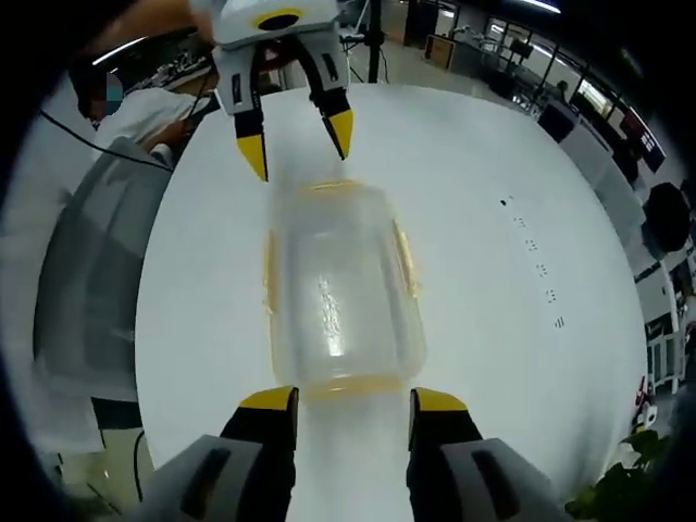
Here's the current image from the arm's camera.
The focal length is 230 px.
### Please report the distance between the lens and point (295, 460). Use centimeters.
17.2 centimeters

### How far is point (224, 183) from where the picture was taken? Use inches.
12.2 inches

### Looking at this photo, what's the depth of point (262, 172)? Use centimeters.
17.5 centimeters

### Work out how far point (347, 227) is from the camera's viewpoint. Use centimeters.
27.3 centimeters

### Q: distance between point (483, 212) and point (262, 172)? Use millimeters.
300 millimeters

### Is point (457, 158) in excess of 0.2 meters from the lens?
yes

